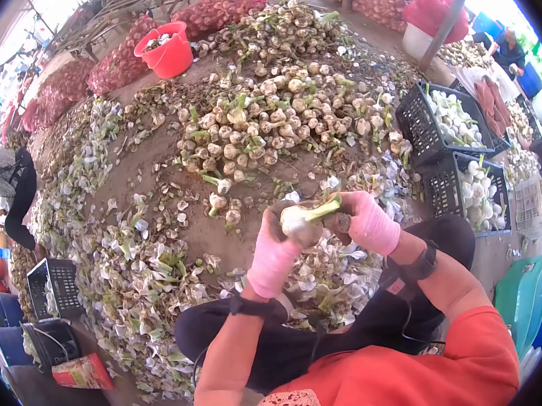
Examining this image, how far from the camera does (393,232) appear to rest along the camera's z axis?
0.24 metres

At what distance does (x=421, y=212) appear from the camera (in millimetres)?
679

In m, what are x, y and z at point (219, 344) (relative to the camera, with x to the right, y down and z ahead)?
(-0.072, 0.203, 0.242)

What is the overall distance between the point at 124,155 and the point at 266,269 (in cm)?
94.5

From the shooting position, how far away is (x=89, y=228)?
2.376ft

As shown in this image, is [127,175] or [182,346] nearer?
[182,346]

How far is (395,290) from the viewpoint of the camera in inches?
9.95

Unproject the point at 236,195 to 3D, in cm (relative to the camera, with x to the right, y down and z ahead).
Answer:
(-12.4, -2.7, 74.3)

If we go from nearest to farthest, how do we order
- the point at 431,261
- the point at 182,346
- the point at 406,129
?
the point at 431,261, the point at 182,346, the point at 406,129

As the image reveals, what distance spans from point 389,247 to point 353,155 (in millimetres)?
574

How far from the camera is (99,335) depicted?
0.52 m

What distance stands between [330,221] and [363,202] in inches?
2.11

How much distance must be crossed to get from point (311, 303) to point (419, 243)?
1.515 feet

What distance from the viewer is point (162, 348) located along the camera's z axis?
522mm

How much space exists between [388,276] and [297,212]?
16.9 centimetres

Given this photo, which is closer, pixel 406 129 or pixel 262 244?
pixel 262 244

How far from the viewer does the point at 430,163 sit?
649mm

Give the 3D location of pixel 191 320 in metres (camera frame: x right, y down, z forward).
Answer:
(-0.131, 0.197, 0.289)

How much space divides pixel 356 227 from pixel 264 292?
148 millimetres

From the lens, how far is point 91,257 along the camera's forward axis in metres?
0.68

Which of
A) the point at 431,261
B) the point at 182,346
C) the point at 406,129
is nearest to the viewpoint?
the point at 431,261

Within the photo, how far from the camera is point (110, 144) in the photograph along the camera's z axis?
84.0cm

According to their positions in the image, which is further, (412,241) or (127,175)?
(127,175)
